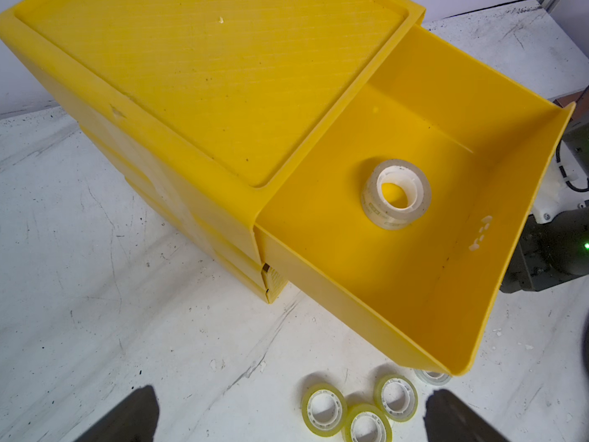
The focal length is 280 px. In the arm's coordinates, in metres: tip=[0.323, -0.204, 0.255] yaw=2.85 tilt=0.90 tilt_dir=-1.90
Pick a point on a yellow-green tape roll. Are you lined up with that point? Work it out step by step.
Yellow-green tape roll: pixel (394, 392)
Spot straight below the gripper: (286, 390)
Error right in the image ≈ 0.119 m
Error up in the image ≈ -0.003 m
Image right, in the arm's axes = (cos(yaw), sin(yaw)) = (cos(2.85), sin(2.85)) = (-0.958, 0.287)
Image up, in the arm's axes = (-sin(yaw), cos(yaw)) = (-0.287, -0.958)
Move = error right × image right + error up × image up = 0.119 × (-0.958, 0.287) + (-0.003) × (-0.287, -0.958) = (-0.113, 0.037) m
Target = tip + move = (0.323, -0.204) + (-0.113, 0.037) = (0.210, -0.167) m
Length of the move = √((-0.113)² + 0.037²) = 0.119 m
Lined up (within 0.02 m)? 0.119 ≥ 0.02, so no
